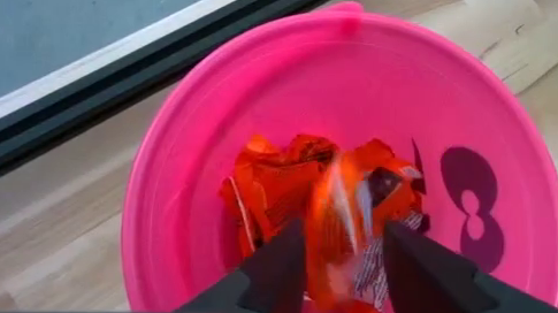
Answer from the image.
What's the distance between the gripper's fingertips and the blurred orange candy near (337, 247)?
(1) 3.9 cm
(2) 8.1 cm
1

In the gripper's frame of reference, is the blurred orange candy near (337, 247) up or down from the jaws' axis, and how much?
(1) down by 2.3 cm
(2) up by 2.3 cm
1

